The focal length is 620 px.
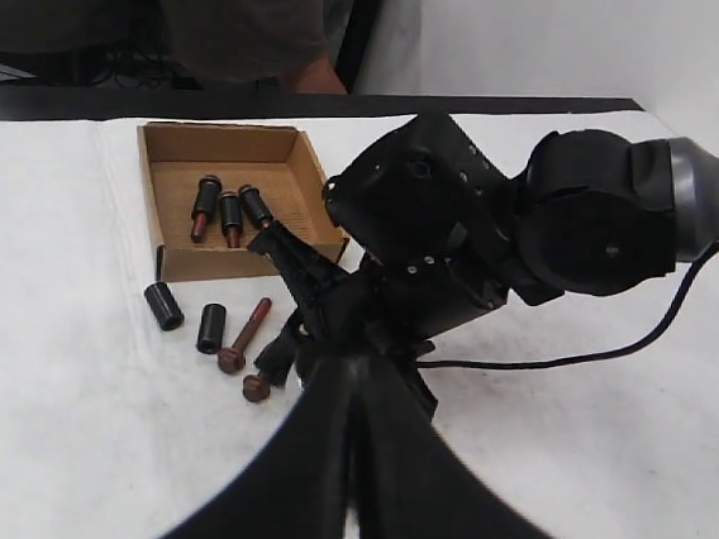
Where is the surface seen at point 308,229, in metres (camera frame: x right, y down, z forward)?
(-0.046, -0.036, 0.562)

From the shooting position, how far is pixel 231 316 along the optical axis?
1.558ft

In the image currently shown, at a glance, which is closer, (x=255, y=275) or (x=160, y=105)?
(x=255, y=275)

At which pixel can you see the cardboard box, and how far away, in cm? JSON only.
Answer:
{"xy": [217, 148], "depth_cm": 58.1}

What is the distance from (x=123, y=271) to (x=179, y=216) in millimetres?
74

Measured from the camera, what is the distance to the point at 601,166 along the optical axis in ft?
0.952

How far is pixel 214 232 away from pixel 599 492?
1.168 feet

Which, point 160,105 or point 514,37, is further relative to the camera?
point 514,37

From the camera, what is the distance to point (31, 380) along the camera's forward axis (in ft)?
1.309

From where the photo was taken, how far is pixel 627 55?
0.980 meters

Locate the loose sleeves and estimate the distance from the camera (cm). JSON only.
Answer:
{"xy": [163, 305], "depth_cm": 44.7}

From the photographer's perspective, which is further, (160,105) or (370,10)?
(370,10)

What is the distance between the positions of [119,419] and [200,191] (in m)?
0.213

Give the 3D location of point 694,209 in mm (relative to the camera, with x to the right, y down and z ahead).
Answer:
(147, -27, 279)

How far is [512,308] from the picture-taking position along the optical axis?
22.44 inches

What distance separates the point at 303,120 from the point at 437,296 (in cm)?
40.7

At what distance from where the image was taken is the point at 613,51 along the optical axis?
1.002 metres

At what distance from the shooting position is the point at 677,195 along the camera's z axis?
0.280 metres

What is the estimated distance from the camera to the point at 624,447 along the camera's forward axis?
1.635ft
